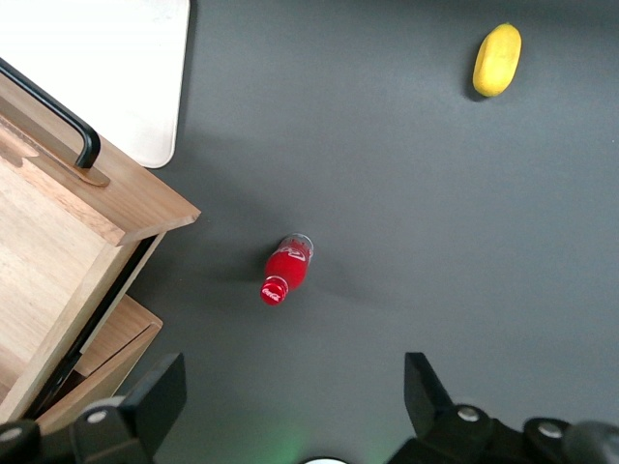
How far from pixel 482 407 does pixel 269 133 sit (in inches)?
22.67

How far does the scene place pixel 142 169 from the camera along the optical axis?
395 mm

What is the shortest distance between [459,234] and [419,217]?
6.8 centimetres

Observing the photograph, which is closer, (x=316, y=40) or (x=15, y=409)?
(x=15, y=409)

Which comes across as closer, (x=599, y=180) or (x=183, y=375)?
(x=183, y=375)

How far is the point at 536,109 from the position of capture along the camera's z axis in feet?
1.72

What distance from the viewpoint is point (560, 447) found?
0.09m

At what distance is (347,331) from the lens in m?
0.62

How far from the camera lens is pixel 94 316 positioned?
364 mm

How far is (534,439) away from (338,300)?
1.722ft

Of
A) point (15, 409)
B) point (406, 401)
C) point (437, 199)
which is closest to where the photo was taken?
point (406, 401)

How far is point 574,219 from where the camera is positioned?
55.3 cm

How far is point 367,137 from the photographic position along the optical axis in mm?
550

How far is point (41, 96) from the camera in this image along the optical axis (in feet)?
0.95

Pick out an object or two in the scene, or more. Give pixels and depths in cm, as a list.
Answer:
- bottommost drawer (105, 353): 50.9 cm

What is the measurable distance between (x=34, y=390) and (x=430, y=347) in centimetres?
53.1

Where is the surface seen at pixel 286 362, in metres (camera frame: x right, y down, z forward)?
(-0.047, 0.225, 0.641)

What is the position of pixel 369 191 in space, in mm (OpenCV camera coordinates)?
(85, -62, 567)
